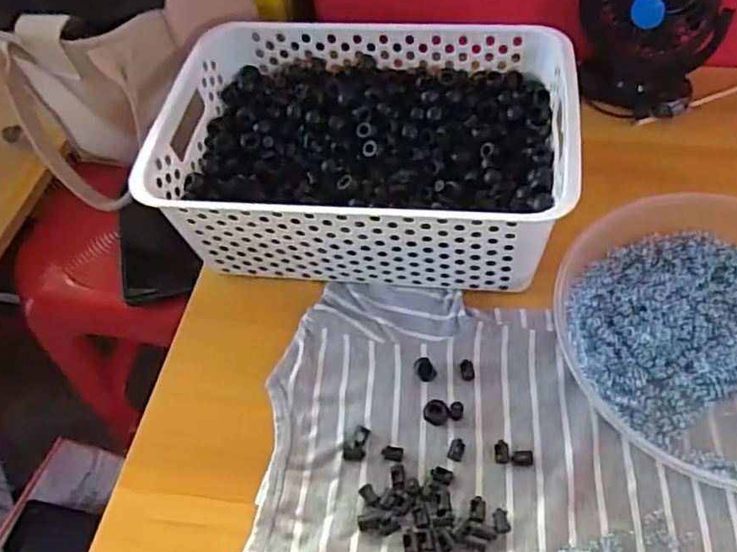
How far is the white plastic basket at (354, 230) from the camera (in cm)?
49.6
